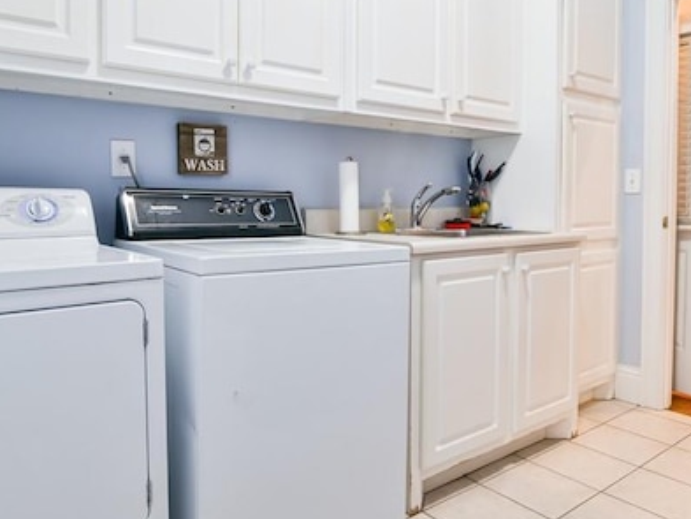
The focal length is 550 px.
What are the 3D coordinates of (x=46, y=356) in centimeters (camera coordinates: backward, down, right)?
(-106, 18, -58)

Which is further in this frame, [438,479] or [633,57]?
[633,57]

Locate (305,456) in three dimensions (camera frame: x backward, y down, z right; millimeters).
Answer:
(-1447, 504, -106)

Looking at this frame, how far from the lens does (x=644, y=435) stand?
2561 mm

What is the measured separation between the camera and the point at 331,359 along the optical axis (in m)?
1.47

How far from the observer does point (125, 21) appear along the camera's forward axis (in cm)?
146

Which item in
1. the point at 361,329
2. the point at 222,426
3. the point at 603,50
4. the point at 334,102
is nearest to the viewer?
the point at 222,426

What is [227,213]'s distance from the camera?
186 cm

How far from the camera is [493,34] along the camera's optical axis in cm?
241

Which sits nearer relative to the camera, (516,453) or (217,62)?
(217,62)

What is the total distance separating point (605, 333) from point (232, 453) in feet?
7.33

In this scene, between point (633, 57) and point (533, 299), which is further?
point (633, 57)

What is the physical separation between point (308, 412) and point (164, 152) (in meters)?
1.01

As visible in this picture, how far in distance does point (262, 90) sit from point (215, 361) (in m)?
0.92

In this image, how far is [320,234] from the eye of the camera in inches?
86.8

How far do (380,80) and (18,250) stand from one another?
133 cm

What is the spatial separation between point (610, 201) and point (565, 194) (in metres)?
0.44

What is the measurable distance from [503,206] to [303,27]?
4.56 ft

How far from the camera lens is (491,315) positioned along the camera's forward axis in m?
2.04

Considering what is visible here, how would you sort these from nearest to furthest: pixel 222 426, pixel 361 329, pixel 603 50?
pixel 222 426
pixel 361 329
pixel 603 50

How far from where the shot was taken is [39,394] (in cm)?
106

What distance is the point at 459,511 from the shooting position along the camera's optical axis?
194 cm

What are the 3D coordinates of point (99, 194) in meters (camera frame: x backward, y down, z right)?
(-1.72, -0.21, -0.79)
